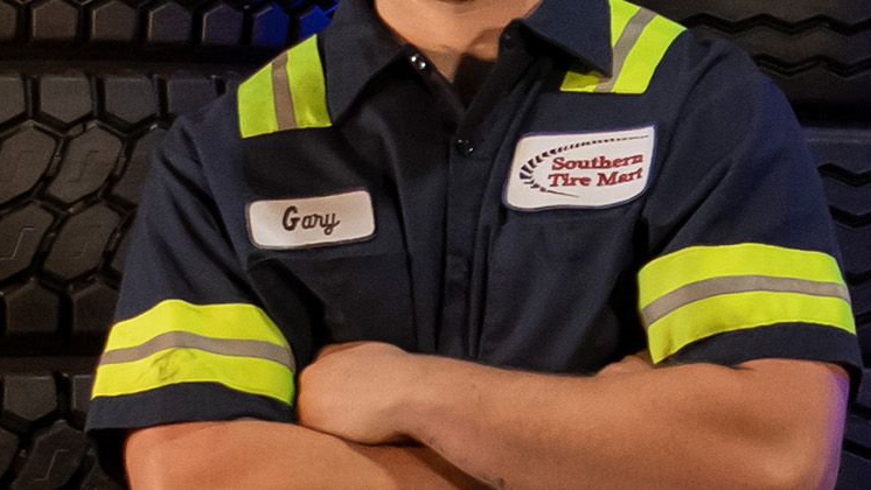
From where this photo was taken, how far away is the reflective band on sleeve at 737,294?
a. 2.7 feet
b. 1.3 feet
c. 5.9 feet
c. 5.9 feet
The reflective band on sleeve at 737,294 to the sleeve cuff at 183,408, how far?
a. 1.4 feet
b. 0.8 feet
a. 1.4 feet
Give me the range from the camera to the silver reflective stripe at 737,287.
a. 5.9 feet
b. 3.4 feet
a. 5.9 feet
How far does the camera sit from pixel 550,226?
a. 1.5 feet
b. 3.1 feet
c. 6.2 feet
d. 12.4 feet
c. 6.2 feet
how far the silver reflective stripe at 737,287 from the shirt pocket at 340,289
a. 0.7 feet
b. 1.0 feet
c. 1.5 feet
d. 0.5 feet
b. 1.0 feet
What's the range from the camera to the sleeve cuff at 183,408?
a. 9.2 feet
b. 6.1 feet
b. 6.1 feet
need distance pixel 110,155 to pixel 550,226
a. 0.9 feet
b. 1.7 feet
b. 1.7 feet
